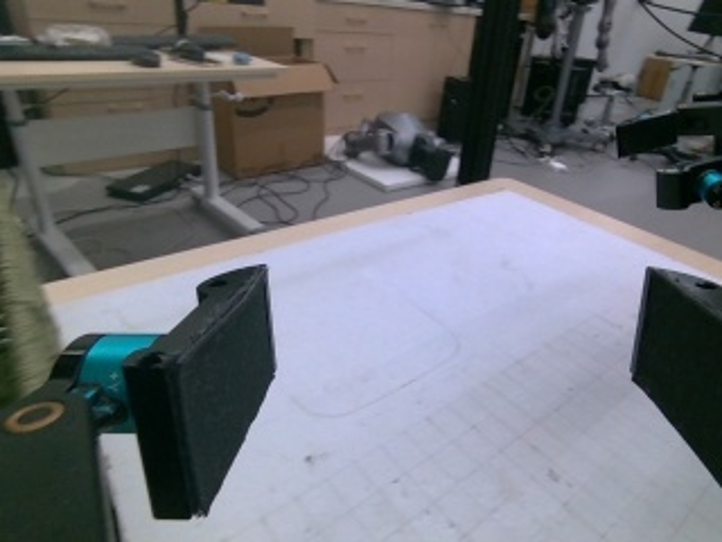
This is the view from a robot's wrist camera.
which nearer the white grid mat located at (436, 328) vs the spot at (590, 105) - The white grid mat located at (436, 328)
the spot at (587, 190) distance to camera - 8.8 ft
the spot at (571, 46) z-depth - 11.1 ft
